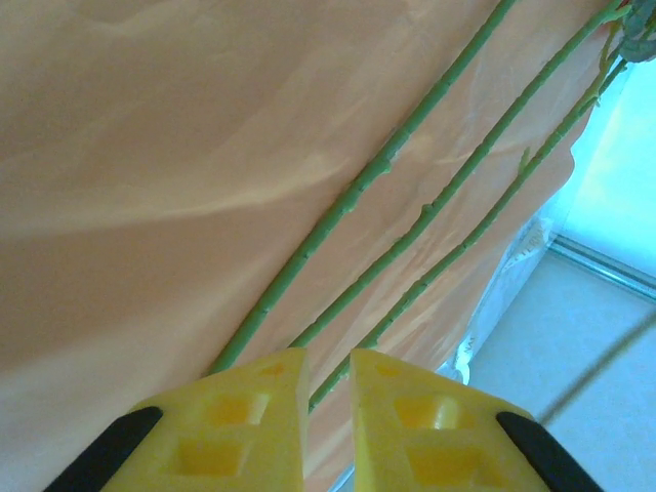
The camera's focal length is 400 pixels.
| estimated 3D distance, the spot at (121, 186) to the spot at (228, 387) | 4.3 cm |
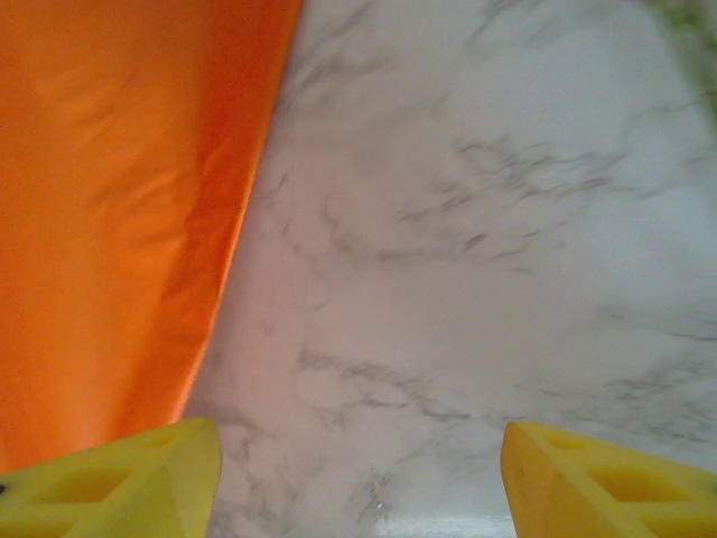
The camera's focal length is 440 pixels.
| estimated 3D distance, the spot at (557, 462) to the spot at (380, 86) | 26.8 cm |
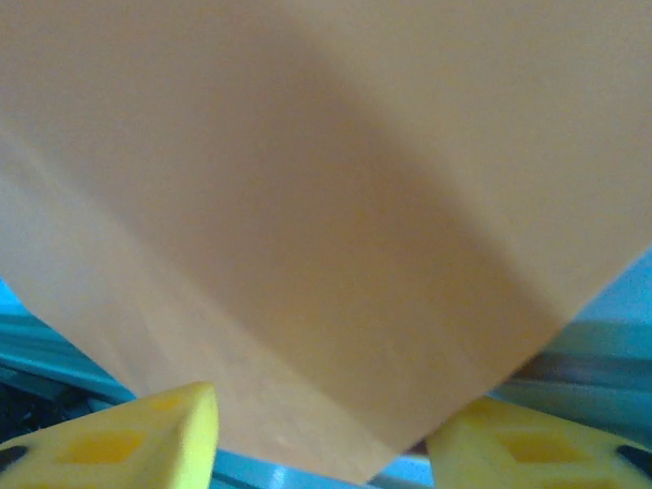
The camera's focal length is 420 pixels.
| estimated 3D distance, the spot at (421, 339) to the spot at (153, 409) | 5.1 cm |
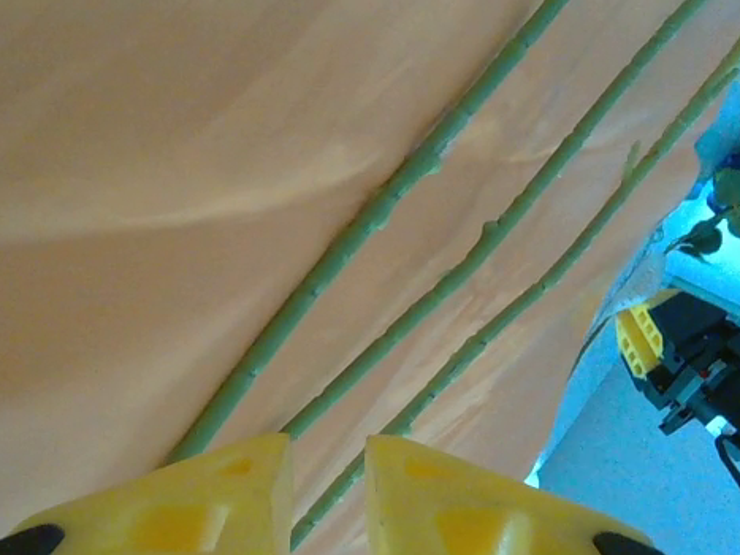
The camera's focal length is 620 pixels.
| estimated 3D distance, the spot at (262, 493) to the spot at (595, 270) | 34.5 cm |
